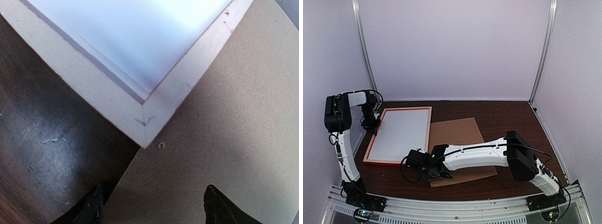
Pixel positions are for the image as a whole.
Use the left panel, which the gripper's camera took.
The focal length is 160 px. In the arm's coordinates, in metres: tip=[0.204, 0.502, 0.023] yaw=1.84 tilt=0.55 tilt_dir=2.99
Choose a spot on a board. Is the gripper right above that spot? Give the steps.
Board: pixel (224, 140)
Where the gripper would land: (152, 193)
Offset right in the image ~ 0.058 m
Offset up in the image ~ 0.033 m
Image right, in the arm's axes = (cos(yaw), sin(yaw)) = (cos(1.84), sin(1.84)) = (-0.266, 0.964)
Image up, in the arm's axes = (-sin(yaw), cos(yaw)) = (-0.964, -0.266)
Move = offset right * image right + offset up * image up = 0.058 * (-0.266, 0.964) + 0.033 * (-0.964, -0.266) = (-0.047, 0.047) m
Target = tip + move = (0.204, 0.502) + (-0.047, 0.047) = (0.157, 0.549) m
Length of the move = sqrt((-0.047)**2 + 0.047**2) = 0.066 m
Lined up (within 0.02 m)? 0.066 >= 0.02, so no
